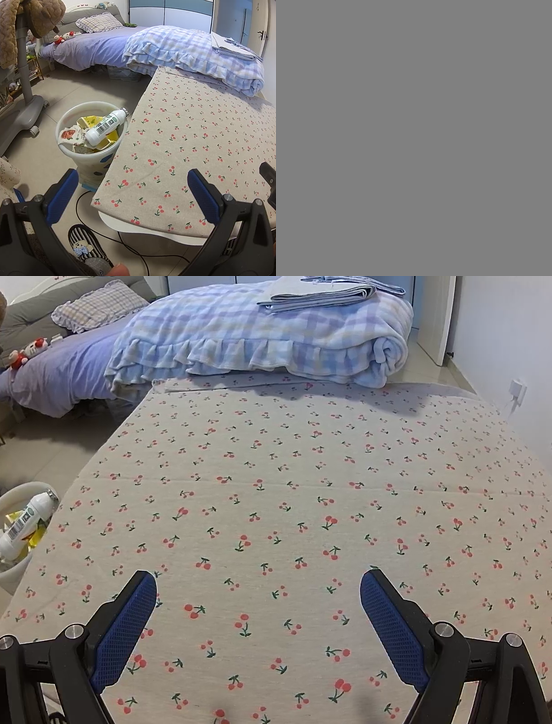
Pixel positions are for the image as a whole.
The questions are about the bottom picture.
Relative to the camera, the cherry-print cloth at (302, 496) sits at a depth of 29.3 cm.
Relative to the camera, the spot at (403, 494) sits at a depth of 29.4 cm.
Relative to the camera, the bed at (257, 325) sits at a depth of 42.8 cm.
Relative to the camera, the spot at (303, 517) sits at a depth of 27.4 cm.
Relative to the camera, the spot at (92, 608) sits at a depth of 19.4 cm.
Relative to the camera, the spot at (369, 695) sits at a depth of 15.5 cm.
